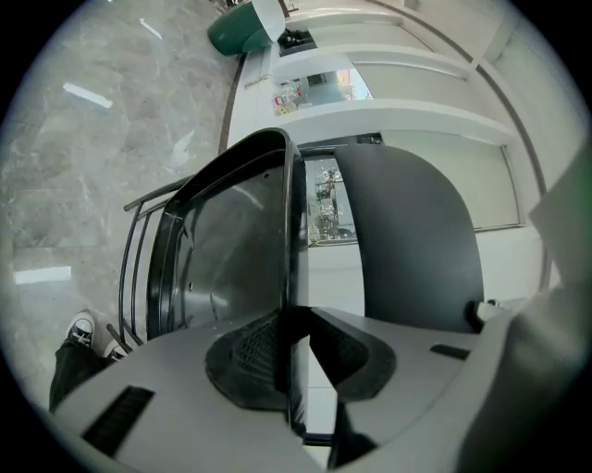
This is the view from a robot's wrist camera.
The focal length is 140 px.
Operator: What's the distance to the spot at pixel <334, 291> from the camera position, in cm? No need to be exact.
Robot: ~67 centimeters
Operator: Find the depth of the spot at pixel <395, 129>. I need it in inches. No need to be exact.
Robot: ~29 inches
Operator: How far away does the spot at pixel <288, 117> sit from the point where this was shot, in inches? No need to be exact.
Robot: ~29 inches
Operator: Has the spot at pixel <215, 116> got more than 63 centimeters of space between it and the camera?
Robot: Yep
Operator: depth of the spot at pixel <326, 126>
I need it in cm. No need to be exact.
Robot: ~78 centimeters
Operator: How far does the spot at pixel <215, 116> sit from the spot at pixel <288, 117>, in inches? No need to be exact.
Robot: ~26 inches
